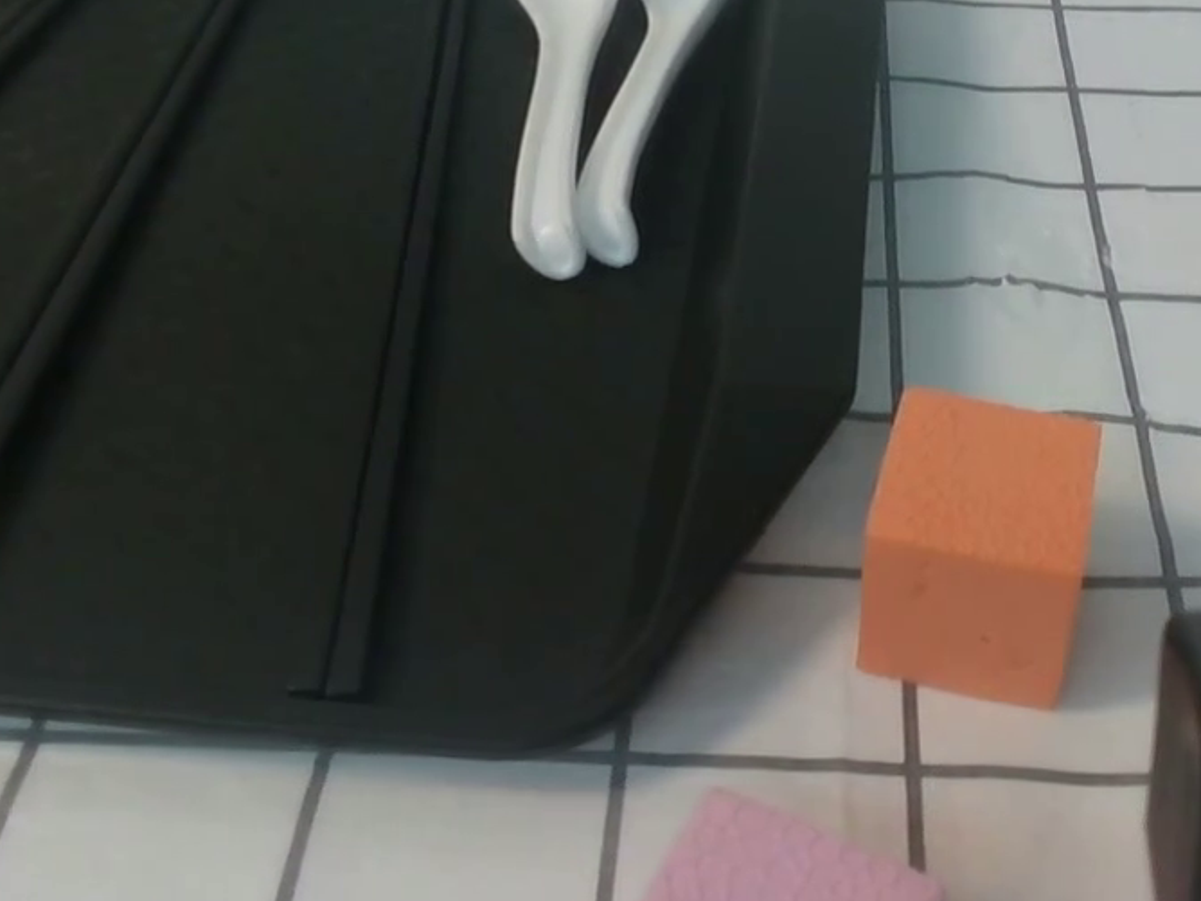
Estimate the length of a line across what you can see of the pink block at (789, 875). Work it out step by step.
Real size ≈ 3.8 cm
Opposite edges: (655, 875), (928, 875)
Size in the image = 928 - 655 = 273 px
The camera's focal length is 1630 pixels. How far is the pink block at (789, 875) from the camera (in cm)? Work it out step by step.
Depth = focal length × real size / size in the image = 1630 × 3.8 / 273 = 22.7 cm
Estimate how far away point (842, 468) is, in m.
0.324
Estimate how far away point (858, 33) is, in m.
0.398
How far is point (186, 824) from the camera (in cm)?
27.0
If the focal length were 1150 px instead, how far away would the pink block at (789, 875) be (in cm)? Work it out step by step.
Depth = focal length × real size / size in the image = 1150 × 3.8 / 273 = 16.0 cm
